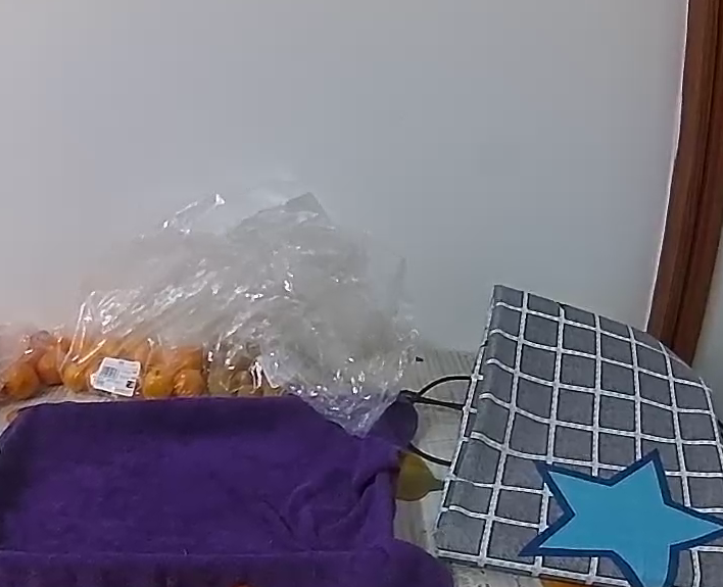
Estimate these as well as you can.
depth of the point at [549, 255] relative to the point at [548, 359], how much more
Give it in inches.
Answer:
approximately 6.3 inches
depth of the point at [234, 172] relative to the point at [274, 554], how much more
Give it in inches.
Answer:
approximately 12.3 inches
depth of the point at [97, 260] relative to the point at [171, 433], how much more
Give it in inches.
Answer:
approximately 6.2 inches
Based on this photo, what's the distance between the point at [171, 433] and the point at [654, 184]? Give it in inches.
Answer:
approximately 24.1 inches
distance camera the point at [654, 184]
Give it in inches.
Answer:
approximately 27.9 inches
